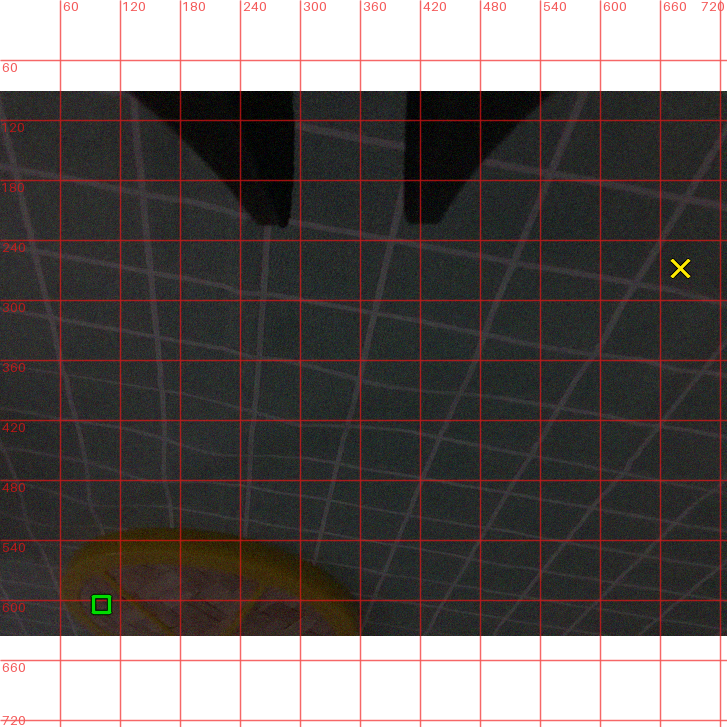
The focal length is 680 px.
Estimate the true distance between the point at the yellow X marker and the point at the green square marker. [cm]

44.1

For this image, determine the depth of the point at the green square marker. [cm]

49.7

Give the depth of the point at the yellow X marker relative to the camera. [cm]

25.9

